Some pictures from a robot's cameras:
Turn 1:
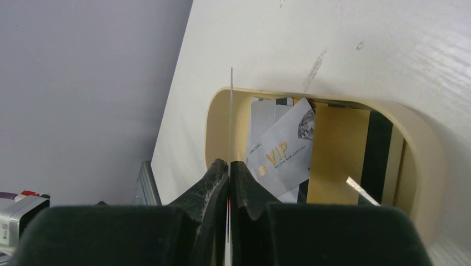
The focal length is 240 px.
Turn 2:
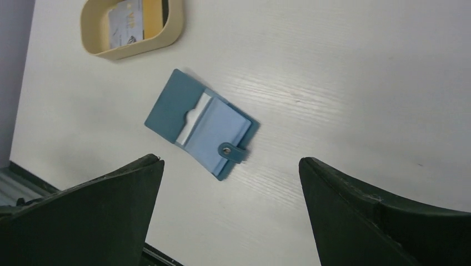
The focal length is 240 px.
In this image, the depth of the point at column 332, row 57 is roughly 30.7cm.
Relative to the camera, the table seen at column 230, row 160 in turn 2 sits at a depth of 33.0cm.
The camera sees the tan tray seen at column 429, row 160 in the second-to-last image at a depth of 11.4cm.
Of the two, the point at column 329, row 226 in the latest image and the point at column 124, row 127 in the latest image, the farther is the point at column 124, row 127 in the latest image.
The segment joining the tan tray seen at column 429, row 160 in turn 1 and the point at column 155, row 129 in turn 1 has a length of 56.4cm.
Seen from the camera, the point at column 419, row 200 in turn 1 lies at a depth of 11.4cm.
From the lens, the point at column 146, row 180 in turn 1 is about 61.0cm away.
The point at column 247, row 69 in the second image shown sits 34.9cm from the camera.
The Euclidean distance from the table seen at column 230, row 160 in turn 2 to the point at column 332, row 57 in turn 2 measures 18.9cm.
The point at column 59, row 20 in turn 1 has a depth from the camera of 36.7cm.
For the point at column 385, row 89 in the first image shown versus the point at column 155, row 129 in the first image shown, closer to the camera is the point at column 385, row 89 in the first image shown.
